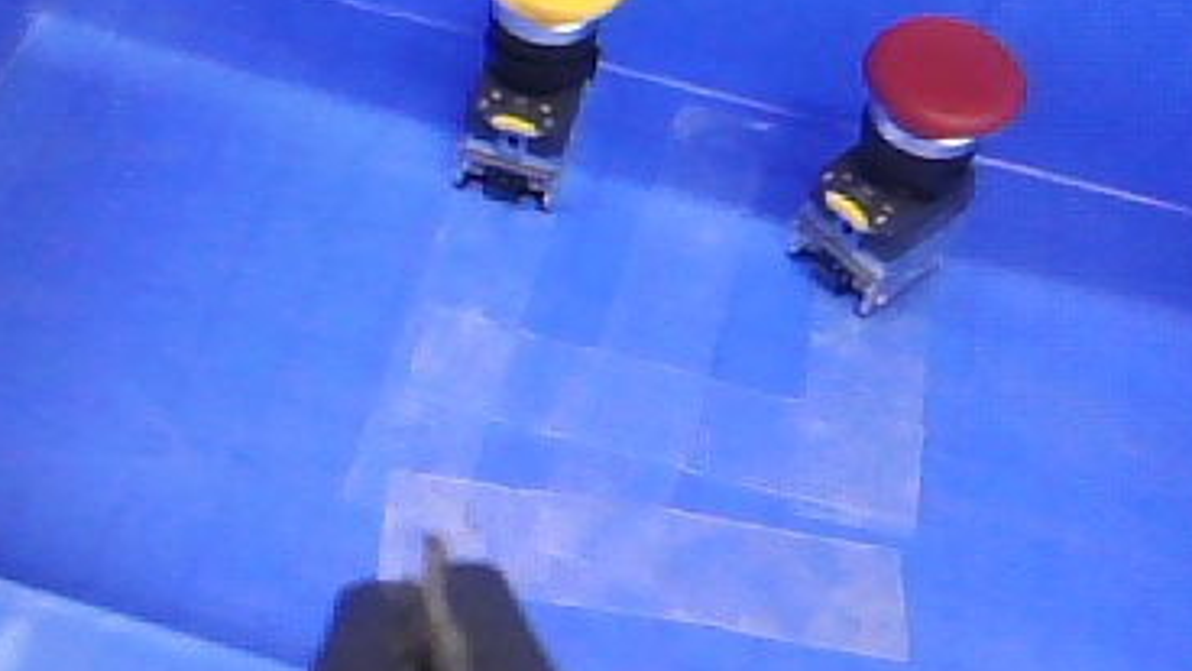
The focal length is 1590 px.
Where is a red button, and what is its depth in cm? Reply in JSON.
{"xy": [940, 76], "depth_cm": 39.1}
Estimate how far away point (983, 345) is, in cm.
43.9
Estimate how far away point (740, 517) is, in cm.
40.0
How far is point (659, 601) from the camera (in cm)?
38.4
